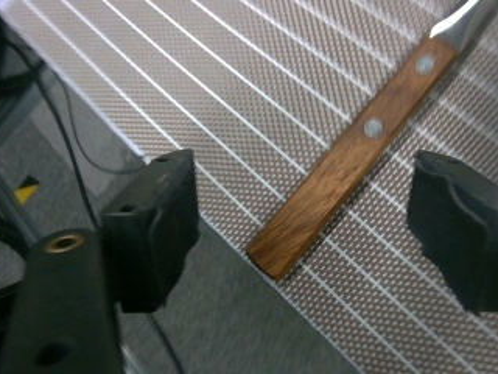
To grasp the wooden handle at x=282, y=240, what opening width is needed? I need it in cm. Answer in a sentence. The wooden handle at x=282, y=240 has a width of 1.4 cm.
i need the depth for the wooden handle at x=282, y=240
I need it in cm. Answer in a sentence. The estimated depth of the wooden handle at x=282, y=240 from the camera is 11.6 cm.
